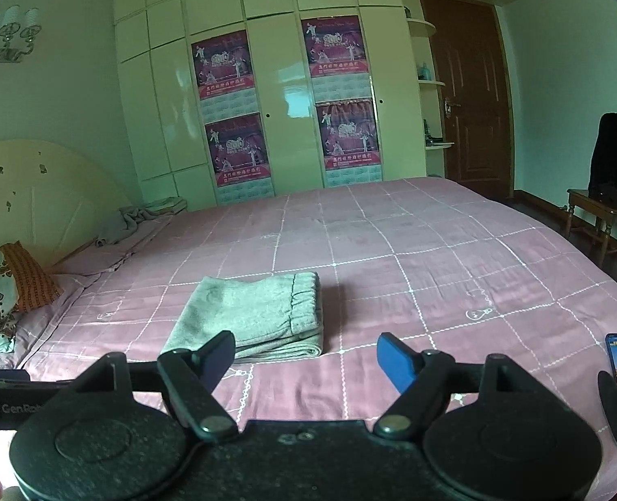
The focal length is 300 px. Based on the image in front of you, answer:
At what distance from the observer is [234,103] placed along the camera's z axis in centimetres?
177.2

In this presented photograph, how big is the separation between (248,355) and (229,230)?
751 millimetres

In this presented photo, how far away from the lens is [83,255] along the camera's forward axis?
107.3 centimetres

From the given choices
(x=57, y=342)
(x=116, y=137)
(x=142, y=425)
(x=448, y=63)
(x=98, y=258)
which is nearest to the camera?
(x=142, y=425)

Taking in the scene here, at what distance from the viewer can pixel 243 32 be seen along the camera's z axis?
1.551 meters

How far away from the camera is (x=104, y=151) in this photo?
4.986 feet

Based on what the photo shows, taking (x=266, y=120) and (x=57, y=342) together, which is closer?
(x=57, y=342)

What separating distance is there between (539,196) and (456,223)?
2.252m

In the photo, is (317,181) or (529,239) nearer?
(529,239)

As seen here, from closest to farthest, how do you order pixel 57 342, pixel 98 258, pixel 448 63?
pixel 57 342, pixel 98 258, pixel 448 63

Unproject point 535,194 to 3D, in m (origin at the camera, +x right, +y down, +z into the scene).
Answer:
(2.155, -0.576, 2.255)

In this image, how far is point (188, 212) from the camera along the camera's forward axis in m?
1.557

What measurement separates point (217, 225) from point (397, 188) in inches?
31.34

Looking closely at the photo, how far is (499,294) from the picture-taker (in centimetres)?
49.5

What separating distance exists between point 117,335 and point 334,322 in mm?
495

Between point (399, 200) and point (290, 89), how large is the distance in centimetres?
113.9

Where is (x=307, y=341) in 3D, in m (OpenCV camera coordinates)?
(-0.002, 0.140, 0.453)

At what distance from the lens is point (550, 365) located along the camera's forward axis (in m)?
0.311

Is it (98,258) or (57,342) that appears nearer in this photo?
(57,342)

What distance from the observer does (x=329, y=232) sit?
924 mm

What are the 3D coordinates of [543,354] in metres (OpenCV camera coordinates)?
(0.357, 0.151, 0.335)

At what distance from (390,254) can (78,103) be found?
1.838m

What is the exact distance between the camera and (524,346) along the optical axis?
362 mm
